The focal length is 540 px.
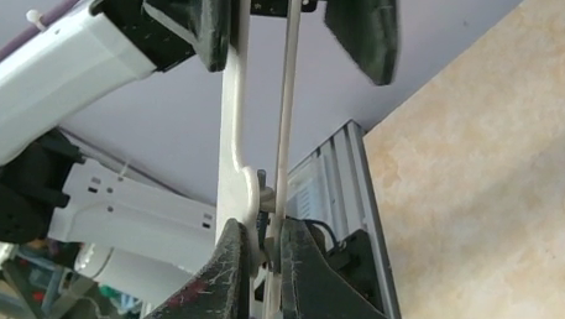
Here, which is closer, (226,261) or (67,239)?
(226,261)

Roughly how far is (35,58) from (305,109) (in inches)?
19.50

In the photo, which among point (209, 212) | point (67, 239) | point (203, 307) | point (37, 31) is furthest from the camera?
point (209, 212)

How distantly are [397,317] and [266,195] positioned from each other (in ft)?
1.455

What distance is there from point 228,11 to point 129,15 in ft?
0.650

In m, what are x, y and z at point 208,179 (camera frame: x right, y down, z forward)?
(-0.121, 0.033, 0.879)

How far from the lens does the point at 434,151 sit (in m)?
0.631

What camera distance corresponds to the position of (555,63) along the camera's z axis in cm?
54.8

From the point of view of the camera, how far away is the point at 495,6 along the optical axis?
69.7cm

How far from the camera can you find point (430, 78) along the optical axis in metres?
0.767

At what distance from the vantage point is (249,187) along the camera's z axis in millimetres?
143

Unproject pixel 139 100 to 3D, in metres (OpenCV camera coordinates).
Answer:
(-0.207, -0.085, 0.776)

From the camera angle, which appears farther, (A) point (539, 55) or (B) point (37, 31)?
(A) point (539, 55)

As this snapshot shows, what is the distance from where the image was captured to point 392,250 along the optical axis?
0.605 meters

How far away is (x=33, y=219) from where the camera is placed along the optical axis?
17.77 inches

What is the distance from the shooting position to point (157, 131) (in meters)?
0.813

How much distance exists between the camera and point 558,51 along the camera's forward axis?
55.5cm

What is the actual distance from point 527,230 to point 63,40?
0.412 m

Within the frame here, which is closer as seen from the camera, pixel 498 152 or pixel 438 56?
pixel 498 152

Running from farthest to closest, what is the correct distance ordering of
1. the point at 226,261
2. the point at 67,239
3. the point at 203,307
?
the point at 67,239
the point at 226,261
the point at 203,307

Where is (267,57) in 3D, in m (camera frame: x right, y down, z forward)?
(-0.020, -0.141, 0.742)

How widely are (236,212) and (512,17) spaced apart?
1.960 feet

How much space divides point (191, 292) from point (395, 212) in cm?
56.5
